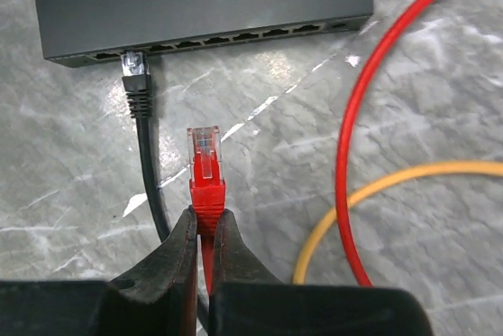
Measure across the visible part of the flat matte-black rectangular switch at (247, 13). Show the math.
Real size ≈ 15.8 cm
Endpoints: (37, 13), (372, 13)
Size in pixels = 372 - 37 = 335 px
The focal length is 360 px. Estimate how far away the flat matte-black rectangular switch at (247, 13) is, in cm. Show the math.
Depth = focal length * real size / size in pixels = 360 * 15.8 / 335 = 17.0 cm
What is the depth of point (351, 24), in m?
0.17
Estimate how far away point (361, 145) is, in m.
0.18
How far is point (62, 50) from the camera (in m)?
0.17
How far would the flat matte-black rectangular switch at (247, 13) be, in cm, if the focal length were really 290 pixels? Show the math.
Depth = focal length * real size / size in pixels = 290 * 15.8 / 335 = 13.7 cm
